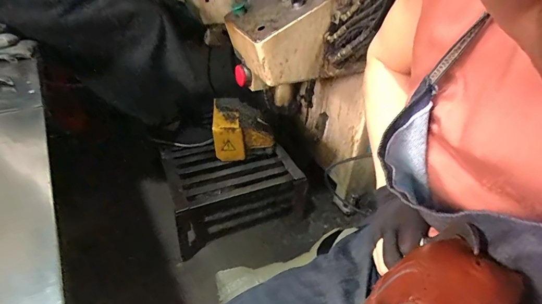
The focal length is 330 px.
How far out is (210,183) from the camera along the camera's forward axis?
1.147 meters

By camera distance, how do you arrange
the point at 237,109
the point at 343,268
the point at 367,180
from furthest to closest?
1. the point at 367,180
2. the point at 237,109
3. the point at 343,268

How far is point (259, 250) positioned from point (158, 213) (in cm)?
41.6

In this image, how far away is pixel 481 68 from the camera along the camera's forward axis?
24.6 cm

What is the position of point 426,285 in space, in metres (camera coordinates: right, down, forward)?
(0.098, 0.085, 0.209)

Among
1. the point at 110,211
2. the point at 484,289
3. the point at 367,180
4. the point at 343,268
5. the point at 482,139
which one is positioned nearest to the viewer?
the point at 484,289

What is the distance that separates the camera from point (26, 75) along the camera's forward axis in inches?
31.27

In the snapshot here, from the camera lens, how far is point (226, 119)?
1.191m

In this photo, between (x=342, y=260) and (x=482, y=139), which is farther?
(x=342, y=260)

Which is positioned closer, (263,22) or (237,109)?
(263,22)

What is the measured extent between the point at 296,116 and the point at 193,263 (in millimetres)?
721

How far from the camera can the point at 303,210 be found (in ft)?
4.513

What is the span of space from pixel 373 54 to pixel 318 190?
97.6cm

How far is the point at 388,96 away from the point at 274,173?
75.6 cm

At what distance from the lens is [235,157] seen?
47.23 inches

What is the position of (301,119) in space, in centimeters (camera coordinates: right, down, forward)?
(13.2, -14.1, 142.9)

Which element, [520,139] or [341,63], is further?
[341,63]

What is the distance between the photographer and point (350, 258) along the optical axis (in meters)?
0.439

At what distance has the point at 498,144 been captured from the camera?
232 millimetres

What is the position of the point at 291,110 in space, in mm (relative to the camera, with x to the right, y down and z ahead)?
(89, -181, 1425)

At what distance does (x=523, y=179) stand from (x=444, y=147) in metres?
0.062

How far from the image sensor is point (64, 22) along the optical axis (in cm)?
96.3

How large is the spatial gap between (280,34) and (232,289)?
0.571m
